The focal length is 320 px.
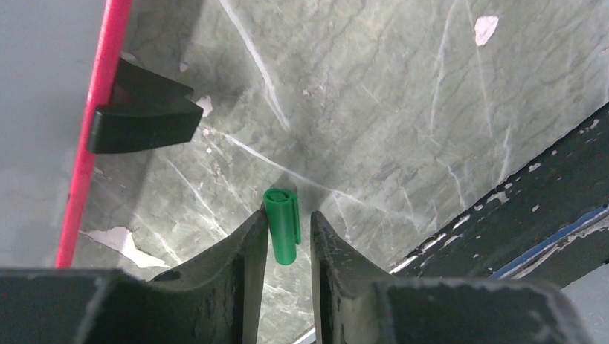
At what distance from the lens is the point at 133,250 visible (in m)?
0.154

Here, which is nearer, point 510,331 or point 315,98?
point 510,331

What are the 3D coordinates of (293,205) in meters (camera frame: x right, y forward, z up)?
(-0.005, 0.141, -0.015)

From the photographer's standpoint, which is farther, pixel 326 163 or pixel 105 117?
pixel 326 163

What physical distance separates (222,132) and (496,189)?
0.449 feet

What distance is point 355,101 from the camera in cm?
12.6

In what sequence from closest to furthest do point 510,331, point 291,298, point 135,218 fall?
point 510,331 → point 135,218 → point 291,298

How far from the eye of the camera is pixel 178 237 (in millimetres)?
153

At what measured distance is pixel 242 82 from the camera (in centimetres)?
11.7

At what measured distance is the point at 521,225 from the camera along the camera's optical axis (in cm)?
17.9

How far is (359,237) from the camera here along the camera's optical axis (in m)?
0.169

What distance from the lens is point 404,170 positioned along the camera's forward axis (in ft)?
0.487

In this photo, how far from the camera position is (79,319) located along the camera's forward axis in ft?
0.103

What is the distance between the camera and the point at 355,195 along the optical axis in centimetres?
15.3

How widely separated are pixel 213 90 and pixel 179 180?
4.4 centimetres

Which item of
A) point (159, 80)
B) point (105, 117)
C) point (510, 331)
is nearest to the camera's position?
point (510, 331)

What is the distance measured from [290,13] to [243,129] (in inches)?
1.80

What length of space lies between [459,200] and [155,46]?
5.97 inches

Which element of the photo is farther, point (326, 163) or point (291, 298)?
point (291, 298)

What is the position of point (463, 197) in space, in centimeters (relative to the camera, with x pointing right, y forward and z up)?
(8.1, 16.2, -1.3)

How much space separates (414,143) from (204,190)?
0.309 feet

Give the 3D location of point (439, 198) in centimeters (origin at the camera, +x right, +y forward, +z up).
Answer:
(6.8, 16.1, -1.3)
